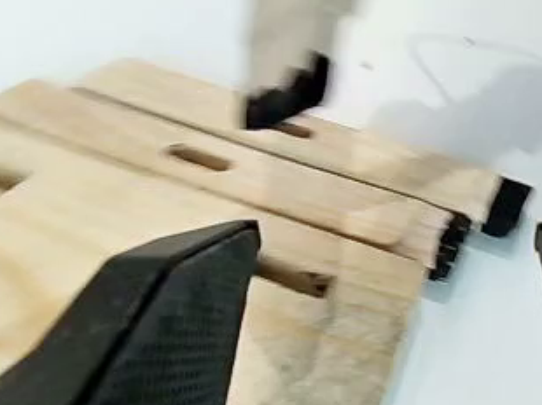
Q: Check whether the distance from the camera to the point at [112, 84] exceeds 13 centimeters.
A: Yes
B: No
A: A: Yes
Q: What depth would a depth sensor at the camera report for the point at [168, 116]?
A: 28.1 centimeters
B: 17.0 centimeters
A: A: 28.1 centimeters
Q: How far is the point at [9, 151] from the point at [427, 262]?
A: 37.7 centimeters
B: 18.6 centimeters
A: B: 18.6 centimeters
Q: Distance of the point at [427, 262] from the lens?
A: 36.8 centimeters
B: 22.0 centimeters
A: B: 22.0 centimeters
Q: How far are the point at [112, 84] and the point at [168, 116] from each other?
A: 1.8 centimeters
B: 3.8 centimeters
C: 0.9 centimeters
D: 7.9 centimeters
A: B: 3.8 centimeters
Q: Which object has the greater depth, the point at [523, 156] or the point at [348, 194]?
A: the point at [523, 156]
B: the point at [348, 194]
A: A: the point at [523, 156]
Q: What's the range from the camera to the point at [495, 44]?
A: 13.9 centimeters
B: 38.2 centimeters
C: 8.4 centimeters
D: 23.0 centimeters
A: B: 38.2 centimeters
Q: the depth at the point at [9, 151]?
A: 25.9 centimeters
B: 50.0 centimeters
C: 96.8 centimeters
A: A: 25.9 centimeters
